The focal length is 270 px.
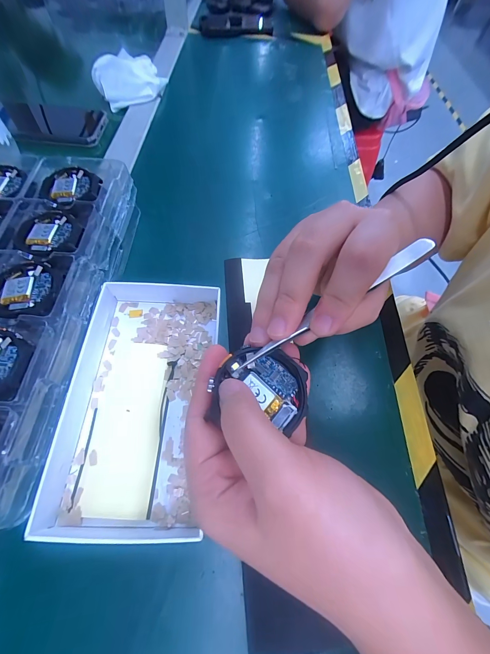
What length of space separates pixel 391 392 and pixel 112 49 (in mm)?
987

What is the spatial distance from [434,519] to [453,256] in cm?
22.2

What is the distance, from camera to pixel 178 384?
0.708 feet

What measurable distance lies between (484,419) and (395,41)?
101.5cm

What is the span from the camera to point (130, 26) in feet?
2.028

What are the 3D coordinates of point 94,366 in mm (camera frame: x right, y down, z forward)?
(-120, 32, 218)

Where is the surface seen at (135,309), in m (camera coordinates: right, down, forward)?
(-0.099, -0.016, 0.246)

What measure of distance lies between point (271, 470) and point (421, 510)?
0.531 ft

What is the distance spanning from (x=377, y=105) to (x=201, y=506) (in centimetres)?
118.4

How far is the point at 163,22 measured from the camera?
59.9 cm

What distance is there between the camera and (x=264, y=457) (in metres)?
0.099

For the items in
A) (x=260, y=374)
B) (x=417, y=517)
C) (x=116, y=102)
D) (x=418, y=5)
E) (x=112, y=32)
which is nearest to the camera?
(x=260, y=374)

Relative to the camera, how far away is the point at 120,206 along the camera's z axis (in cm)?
26.4

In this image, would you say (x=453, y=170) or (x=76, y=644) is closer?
(x=76, y=644)

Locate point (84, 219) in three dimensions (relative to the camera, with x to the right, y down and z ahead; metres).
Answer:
(-0.143, -0.096, 0.244)

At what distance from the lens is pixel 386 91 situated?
2.780ft

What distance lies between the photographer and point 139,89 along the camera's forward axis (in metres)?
0.412

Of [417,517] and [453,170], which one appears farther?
[453,170]

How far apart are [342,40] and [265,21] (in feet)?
1.291

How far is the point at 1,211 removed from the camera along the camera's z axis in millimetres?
245

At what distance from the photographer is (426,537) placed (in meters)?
0.180

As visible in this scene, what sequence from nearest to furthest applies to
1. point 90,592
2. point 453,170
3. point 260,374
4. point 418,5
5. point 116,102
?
point 260,374
point 90,592
point 453,170
point 116,102
point 418,5

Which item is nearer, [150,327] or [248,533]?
[248,533]
